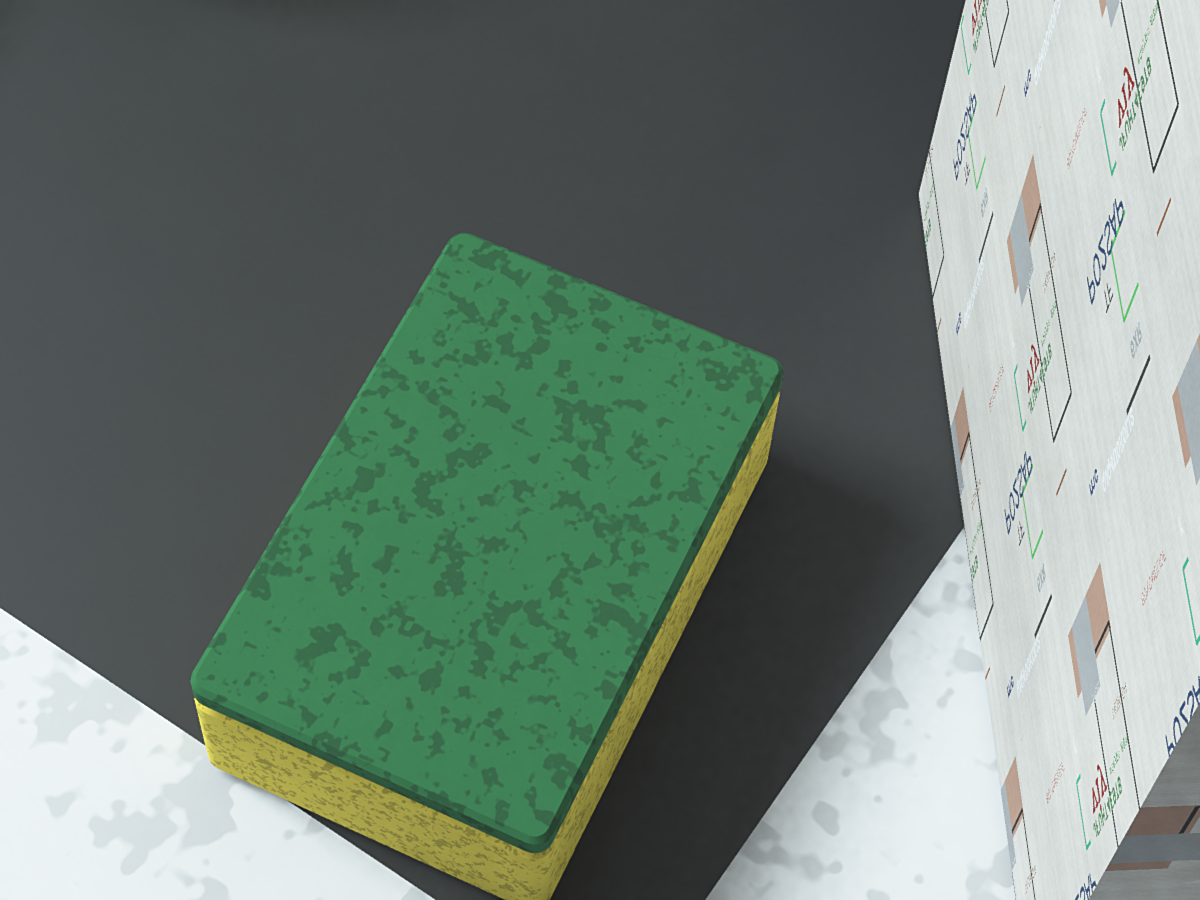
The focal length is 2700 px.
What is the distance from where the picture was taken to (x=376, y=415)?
478 mm

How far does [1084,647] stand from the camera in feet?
1.365

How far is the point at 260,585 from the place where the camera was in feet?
1.511

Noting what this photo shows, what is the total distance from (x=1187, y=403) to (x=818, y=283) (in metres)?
0.187

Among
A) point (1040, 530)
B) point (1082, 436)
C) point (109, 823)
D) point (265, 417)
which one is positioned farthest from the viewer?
point (265, 417)

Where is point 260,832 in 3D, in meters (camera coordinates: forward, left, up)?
(0.476, 0.060, -0.067)

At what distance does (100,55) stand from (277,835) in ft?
0.578

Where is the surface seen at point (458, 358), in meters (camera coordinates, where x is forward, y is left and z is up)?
(0.484, 0.025, 0.016)

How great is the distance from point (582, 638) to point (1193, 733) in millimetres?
126

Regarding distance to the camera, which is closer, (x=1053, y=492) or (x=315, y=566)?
(x=1053, y=492)

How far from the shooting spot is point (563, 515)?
46.9cm

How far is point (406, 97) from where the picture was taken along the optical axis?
554mm

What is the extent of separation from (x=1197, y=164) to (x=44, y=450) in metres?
0.248

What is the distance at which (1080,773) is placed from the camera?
0.421 metres

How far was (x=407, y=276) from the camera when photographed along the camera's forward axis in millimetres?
533

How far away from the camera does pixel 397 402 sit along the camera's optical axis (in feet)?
1.572

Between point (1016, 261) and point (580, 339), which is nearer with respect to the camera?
point (1016, 261)
